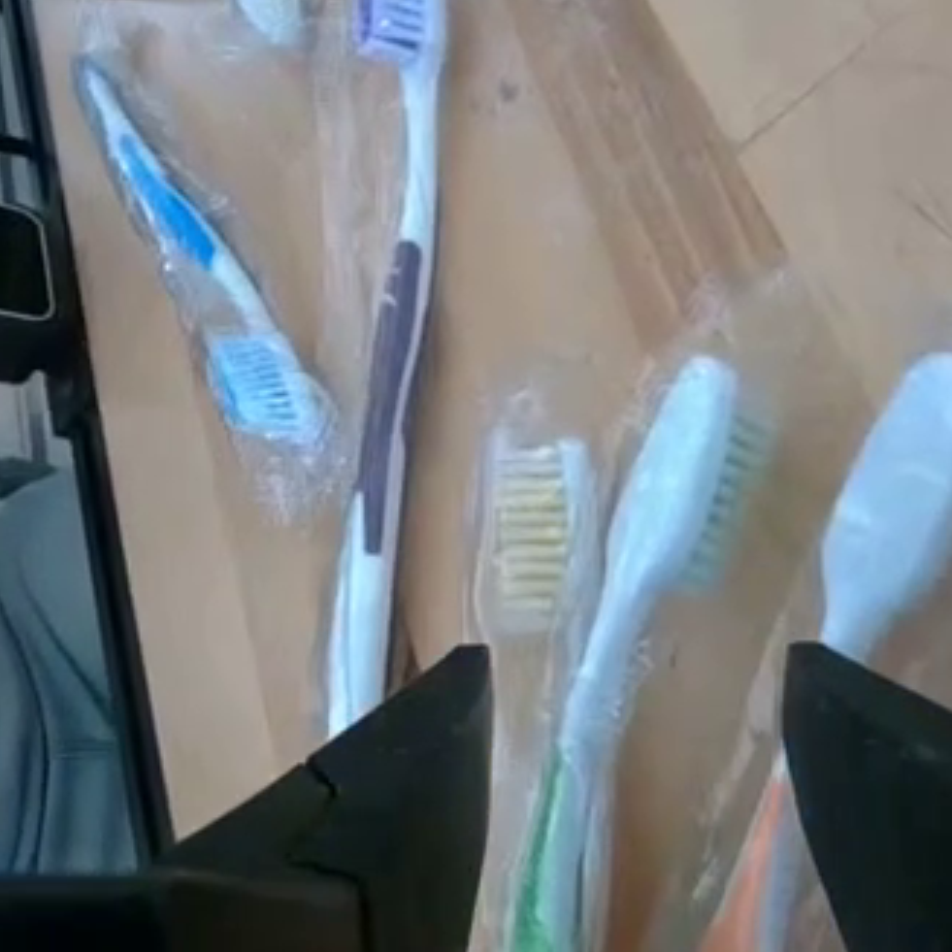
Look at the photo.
If a finger tracing straight across the picture must touch the white-headed brush near (874, 560) before the green-handled toothbrush near (612, 647), does it start from the right or left? Answer in JSON.
Answer:
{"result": "right"}
In this photo, which way should my eyes move to go from the white-headed brush near (874, 560) to the green-handled toothbrush near (612, 647), left or right? Answer in JSON.
Answer:
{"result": "left"}
